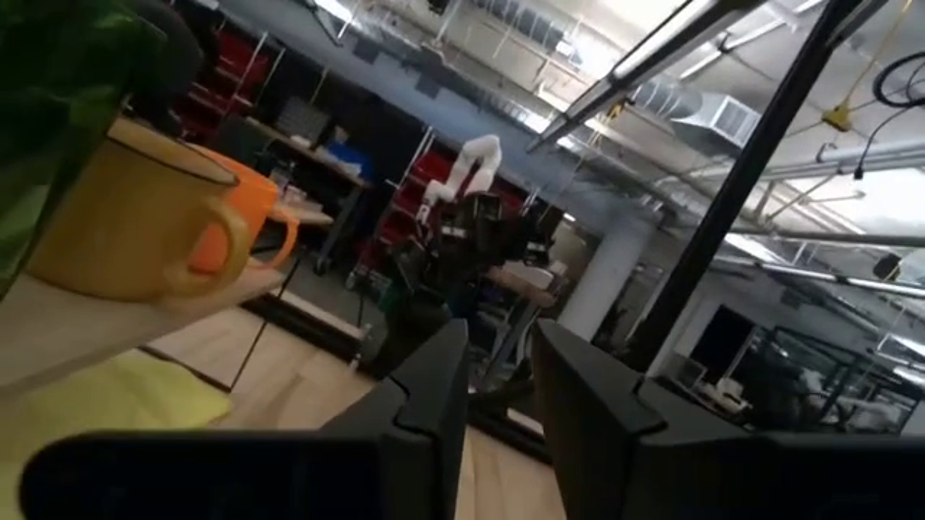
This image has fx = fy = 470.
> How far forward until the jaws are level with the amber mug @ column 142, row 202? I need it in millimeters. Roughly is fine.
166mm.
> What side-to-side motion aligns the claw with the small orange mug @ column 252, row 197? I need it in millimeters. Roughly is fine.
193mm to the left.
> To center the gripper on the amber mug @ column 142, row 202, go left or right?
Left.
> Ignoring left-right and up-down, how far ahead of the fingers along the gripper's axis is the small orange mug @ column 252, row 197? I need it in millimeters. Roughly is fine.
295mm.
